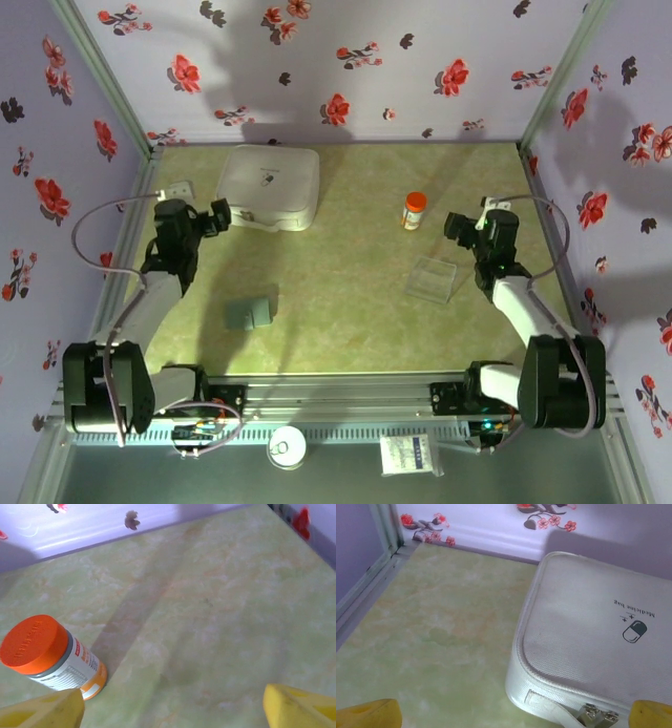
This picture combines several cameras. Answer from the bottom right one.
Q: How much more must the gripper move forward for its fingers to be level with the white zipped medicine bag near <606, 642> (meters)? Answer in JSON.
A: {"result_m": 0.136}
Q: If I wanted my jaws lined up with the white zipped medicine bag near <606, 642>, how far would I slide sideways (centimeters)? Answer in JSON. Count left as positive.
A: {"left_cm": -9.6}
